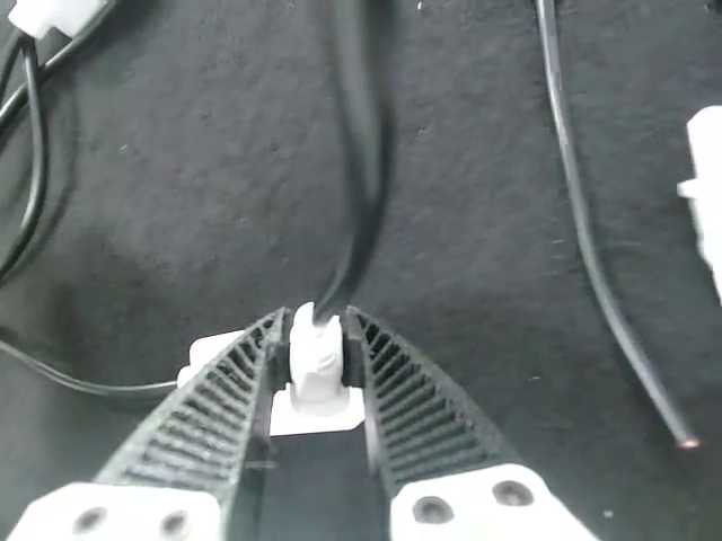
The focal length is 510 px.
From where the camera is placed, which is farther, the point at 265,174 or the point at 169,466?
the point at 265,174

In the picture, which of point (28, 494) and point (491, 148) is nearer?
point (491, 148)

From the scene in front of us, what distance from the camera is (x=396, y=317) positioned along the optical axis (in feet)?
0.487

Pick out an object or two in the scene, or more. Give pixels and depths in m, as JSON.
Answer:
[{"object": "white plug", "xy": [316, 357], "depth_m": 0.114}]

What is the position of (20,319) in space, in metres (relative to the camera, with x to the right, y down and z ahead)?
(-0.116, 0.020, 0.180)

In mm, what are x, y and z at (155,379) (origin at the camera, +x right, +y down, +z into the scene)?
(-64, 37, 165)

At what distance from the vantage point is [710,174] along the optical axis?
12.7 centimetres

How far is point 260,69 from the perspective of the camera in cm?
16.5

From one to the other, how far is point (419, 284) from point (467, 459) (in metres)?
0.069

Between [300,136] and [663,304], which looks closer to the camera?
[663,304]

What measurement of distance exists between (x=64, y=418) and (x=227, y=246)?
0.266 feet

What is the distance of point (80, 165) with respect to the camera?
178 mm

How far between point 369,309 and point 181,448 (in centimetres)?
7.6

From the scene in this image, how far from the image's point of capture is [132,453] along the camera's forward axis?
0.268 ft

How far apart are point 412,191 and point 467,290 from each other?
0.108 ft

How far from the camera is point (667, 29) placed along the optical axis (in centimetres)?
13.7

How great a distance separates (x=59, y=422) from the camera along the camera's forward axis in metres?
0.173

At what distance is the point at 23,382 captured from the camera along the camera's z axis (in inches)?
6.99
